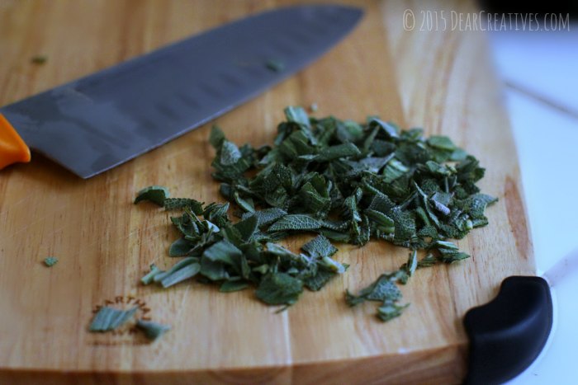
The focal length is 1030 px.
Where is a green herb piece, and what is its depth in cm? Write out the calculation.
Location: (296, 223)
Edge pixels: (269, 226), (319, 222)
Size in the image = √((319 − 269)² + (226 − 222)²) = 50 px
Physical size ≈ 2.1 cm
Distance from the camera = focal length × physical size ÷ size in the image = 1030 × 2.1 ÷ 50 = 43.3 cm
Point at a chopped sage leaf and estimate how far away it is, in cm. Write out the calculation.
Location: (153, 194)
Edge pixels: (136, 196), (169, 193)
Size in the image = √((169 − 136)² + (196 − 193)²) = 33 px
Physical size ≈ 1.4 cm
Distance from the camera = focal length × physical size ÷ size in the image = 1030 × 1.4 ÷ 33 = 43.7 cm
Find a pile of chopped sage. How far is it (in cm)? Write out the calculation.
Location: (325, 208)
Edge pixels: (142, 279), (481, 176)
Size in the image = √((481 − 142)² + (279 − 176)²) = 354 px
Physical size ≈ 15.1 cm
Distance from the camera = focal length × physical size ÷ size in the image = 1030 × 15.1 ÷ 354 = 43.9 cm
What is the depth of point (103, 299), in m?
0.405
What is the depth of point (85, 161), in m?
0.457
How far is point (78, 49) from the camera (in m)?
0.549
